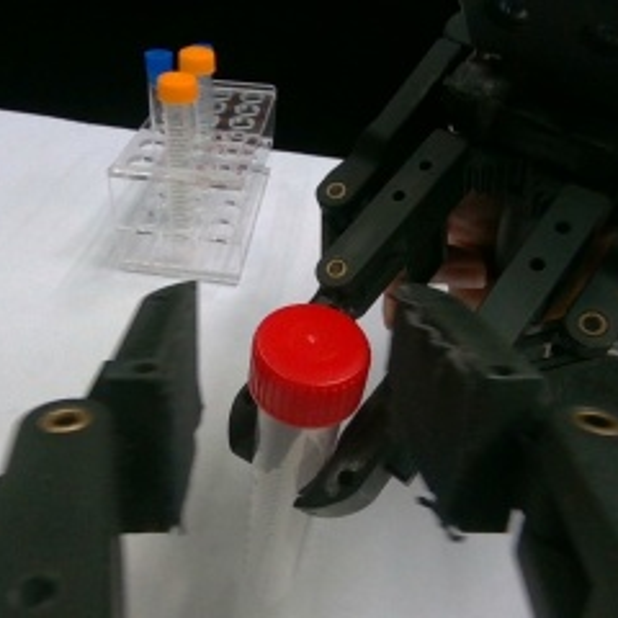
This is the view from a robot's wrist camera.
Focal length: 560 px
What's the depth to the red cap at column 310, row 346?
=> 0.099 metres
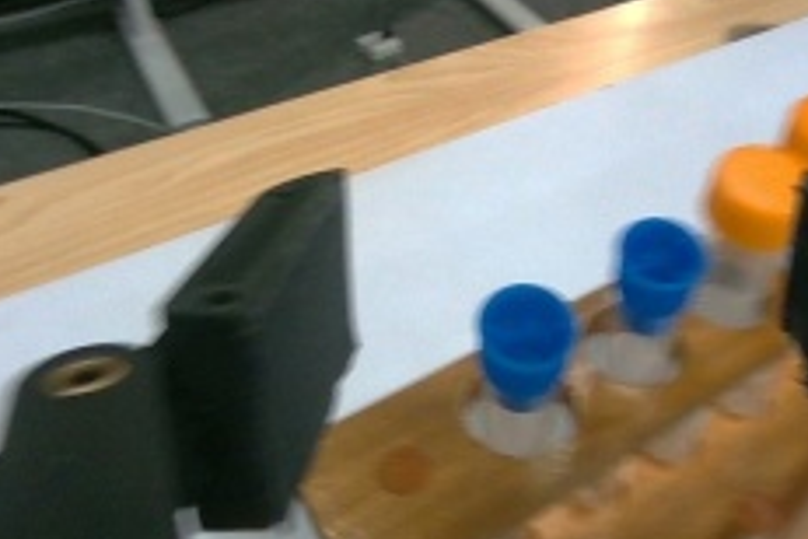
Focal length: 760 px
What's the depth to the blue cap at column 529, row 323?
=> 0.127 metres
